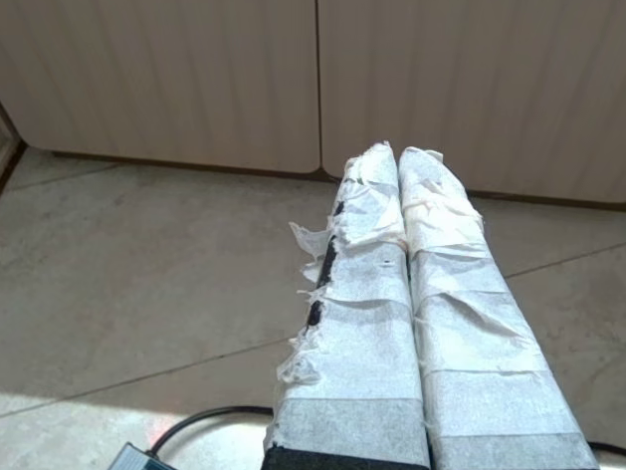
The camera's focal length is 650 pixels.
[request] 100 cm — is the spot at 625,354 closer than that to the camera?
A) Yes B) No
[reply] A
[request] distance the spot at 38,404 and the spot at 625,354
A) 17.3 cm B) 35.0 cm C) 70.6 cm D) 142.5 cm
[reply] C
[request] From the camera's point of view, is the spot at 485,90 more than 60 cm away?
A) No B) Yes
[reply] B
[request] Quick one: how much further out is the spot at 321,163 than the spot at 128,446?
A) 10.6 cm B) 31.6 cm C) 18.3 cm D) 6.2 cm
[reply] C
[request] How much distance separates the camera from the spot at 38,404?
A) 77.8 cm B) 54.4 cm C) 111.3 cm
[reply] A
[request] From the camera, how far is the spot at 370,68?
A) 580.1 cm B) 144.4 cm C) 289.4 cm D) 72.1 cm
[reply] D
